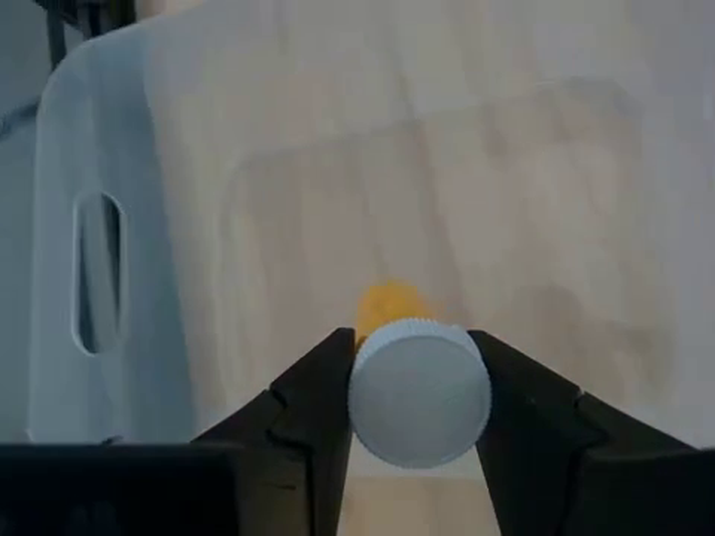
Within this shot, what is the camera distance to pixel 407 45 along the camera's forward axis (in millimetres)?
207

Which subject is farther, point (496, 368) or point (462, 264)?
point (462, 264)

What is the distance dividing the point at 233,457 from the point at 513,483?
5.8 cm

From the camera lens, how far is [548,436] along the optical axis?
0.212ft

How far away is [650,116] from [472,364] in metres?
0.137

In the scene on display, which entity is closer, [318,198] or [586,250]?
[586,250]

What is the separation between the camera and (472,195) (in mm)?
187

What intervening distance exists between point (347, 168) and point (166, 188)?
0.099m

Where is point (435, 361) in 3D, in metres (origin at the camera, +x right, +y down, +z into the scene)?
(0.014, 0.016, 0.083)

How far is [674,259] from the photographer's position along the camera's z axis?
0.517 feet

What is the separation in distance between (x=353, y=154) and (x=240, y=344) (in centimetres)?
9.8

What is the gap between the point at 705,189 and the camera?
15.7 centimetres

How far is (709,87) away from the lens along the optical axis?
16.1cm

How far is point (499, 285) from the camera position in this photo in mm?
178

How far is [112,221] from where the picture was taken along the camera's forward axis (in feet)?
0.600

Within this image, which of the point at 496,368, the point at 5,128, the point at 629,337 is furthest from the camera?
the point at 5,128

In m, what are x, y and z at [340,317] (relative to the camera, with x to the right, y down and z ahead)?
(-0.007, 0.021, 0.201)
